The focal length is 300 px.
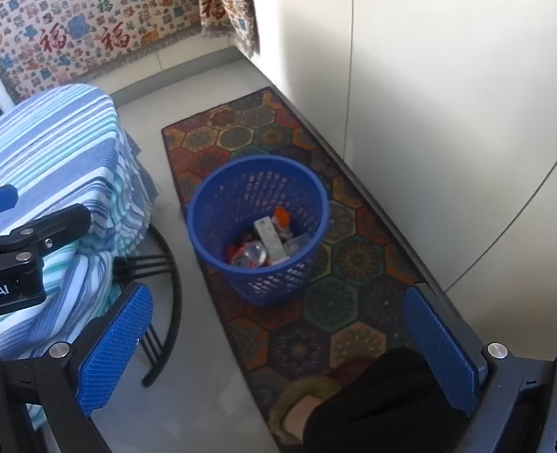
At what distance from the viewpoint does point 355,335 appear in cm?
61.2

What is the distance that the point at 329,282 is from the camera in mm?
681

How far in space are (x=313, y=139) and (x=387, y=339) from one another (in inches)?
24.43

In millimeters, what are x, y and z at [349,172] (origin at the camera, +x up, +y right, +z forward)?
(133, 178, 729)

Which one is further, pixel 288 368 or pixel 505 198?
pixel 288 368

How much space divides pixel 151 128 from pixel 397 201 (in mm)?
906

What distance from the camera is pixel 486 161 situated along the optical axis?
30.1 cm

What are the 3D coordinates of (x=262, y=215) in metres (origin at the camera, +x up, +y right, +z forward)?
(0.025, -0.036, 0.666)

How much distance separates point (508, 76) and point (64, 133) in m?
0.590

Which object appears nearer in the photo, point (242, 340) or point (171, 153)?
point (242, 340)

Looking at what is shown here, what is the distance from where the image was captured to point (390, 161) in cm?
51.2

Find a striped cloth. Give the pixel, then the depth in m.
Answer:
(49, 155), 0.337 m

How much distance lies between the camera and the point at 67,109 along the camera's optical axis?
1.320 feet

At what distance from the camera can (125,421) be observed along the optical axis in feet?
1.825

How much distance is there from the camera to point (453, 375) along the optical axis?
6.8cm

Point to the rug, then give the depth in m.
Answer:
(229, 126), 0.974 m

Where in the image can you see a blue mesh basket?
(263, 289)

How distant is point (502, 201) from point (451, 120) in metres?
0.124

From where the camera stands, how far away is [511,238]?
304mm

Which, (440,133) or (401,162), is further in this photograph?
(401,162)
